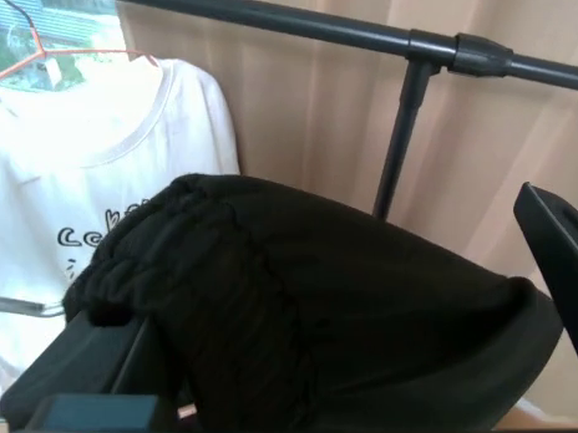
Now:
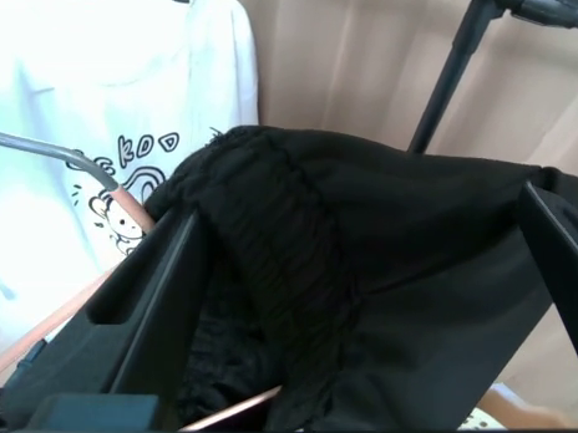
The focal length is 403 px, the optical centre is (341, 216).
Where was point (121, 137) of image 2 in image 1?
[108, 211]
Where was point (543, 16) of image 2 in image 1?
[475, 71]
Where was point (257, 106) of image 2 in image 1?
[237, 163]
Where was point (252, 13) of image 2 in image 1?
[221, 80]
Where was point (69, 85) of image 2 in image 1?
[53, 172]
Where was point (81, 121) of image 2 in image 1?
[68, 202]
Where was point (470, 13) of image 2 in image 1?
[409, 74]
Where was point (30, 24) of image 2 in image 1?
[12, 125]
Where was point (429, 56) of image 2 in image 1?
[392, 100]
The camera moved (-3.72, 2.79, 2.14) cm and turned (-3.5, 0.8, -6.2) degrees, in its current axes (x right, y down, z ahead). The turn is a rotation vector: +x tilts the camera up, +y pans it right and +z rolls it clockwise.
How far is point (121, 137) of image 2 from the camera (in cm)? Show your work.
In image 1: (108, 211)
Lens distortion: small
With the camera's turn undone = (108, 211) rotated by (3.5, -0.8, 6.2) degrees = (103, 160)
Parallax in y = 160 - 137 = 23 px
Pixels from centre = 160 - 216 = -56 px
Depth = (focal length * move down - pixels from centre * move ahead) / parallax = (403 * 2.79 - (-56) * 2.14) / 23 = (1124.37 - (-119.84)) / 23 = 1244.21 / 23 = 54.1 cm
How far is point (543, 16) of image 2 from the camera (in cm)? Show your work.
In image 1: (475, 71)
Lens distortion: small
With the camera's turn undone = (475, 71) rotated by (3.5, -0.8, 6.2) degrees = (488, 59)
Parallax in x = 488 - 543 = -55 px
Pixels from centre = 488 - 341 = 147 px
Depth = (focal length * move right - pixels from centre * move ahead) / parallax = (403 * (-3.72) - 147 * 2.14) / (-55) = (-1499.16 - 314.58) / (-55) = -1813.74 / (-55) = 33.0 cm
